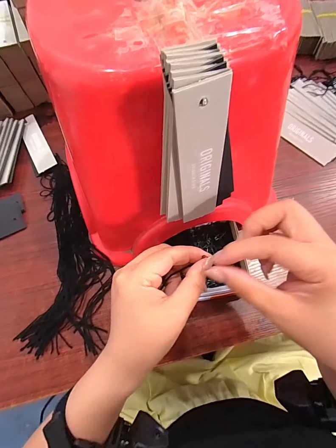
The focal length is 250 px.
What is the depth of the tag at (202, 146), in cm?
17.1
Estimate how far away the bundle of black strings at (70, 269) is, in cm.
32.7
